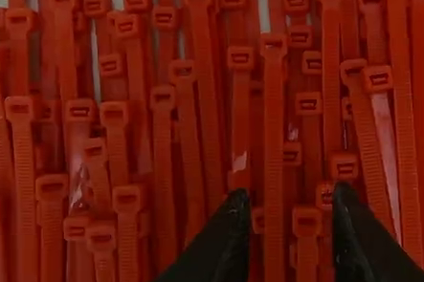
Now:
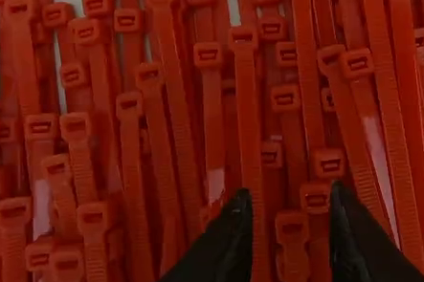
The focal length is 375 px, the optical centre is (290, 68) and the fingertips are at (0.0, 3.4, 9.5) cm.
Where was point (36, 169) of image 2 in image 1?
[73, 150]
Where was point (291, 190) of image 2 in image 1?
[308, 187]
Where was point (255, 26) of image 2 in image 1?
[284, 34]
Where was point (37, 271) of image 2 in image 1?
[73, 241]
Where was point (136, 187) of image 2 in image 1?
[165, 174]
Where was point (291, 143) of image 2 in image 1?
[310, 145]
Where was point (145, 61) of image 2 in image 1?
[178, 57]
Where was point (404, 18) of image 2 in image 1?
out of view
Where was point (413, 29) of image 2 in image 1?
out of view
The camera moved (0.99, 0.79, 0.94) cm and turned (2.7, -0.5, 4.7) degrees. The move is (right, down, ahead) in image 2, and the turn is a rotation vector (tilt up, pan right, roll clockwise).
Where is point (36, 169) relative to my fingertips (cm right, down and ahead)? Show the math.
Match in image 1: (73, 150)
Lens distortion: small
Corrected for the turn = (73, 150) rotated by (-2.7, 0.5, -4.7) degrees = (83, 186)
Disparity in x = 83 - 36 = 47 px
Pixels from centre = 83 - 290 = -207 px
Depth = (focal length * move right - pixels from centre * move ahead) / disparity = (375 * 0.99 - (-207) * 0.94) / 47 = (371.25 - (-194.58)) / 47 = 565.83 / 47 = 12.0 cm
Right of the camera = (x - centre x) * depth / focal length = (36 - 290) * 12.0 / 375 = -8.1 cm
Down from the camera = (y - centre y) * depth / focal length = (169 - 68) * 12.0 / 375 = 3.2 cm
Offset = (right, down, depth) - fingertips = (-8.1, 3.2, 12.0) - (0.0, 3.4, 9.5) = (-8.1, -0.2, 2.5) cm
Would the fingertips close on that exact spot? no
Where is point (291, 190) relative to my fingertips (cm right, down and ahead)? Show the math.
Match in image 1: (308, 187)
Lens distortion: small
Corrected for the turn = (308, 187) rotated by (-2.7, 0.5, -4.7) degrees = (322, 205)
Disparity in x = 322 - 291 = 31 px
Pixels from centre = 322 - 290 = 32 px
Depth = (focal length * move right - pixels from centre * move ahead) / disparity = (375 * 0.99 - 32 * 0.94) / 31 = (371.25 - 30.08) / 31 = 341.17 / 31 = 11.0 cm
Right of the camera = (x - centre x) * depth / focal length = (291 - 290) * 11.0 / 375 = 0.0 cm
Down from the camera = (y - centre y) * depth / focal length = (190 - 68) * 11.0 / 375 = 3.6 cm
Offset = (right, down, depth) - fingertips = (0.0, 3.6, 11.0) - (0.0, 3.4, 9.5) = (0.0, 0.2, 1.5) cm
Would the fingertips close on that exact spot? maybe
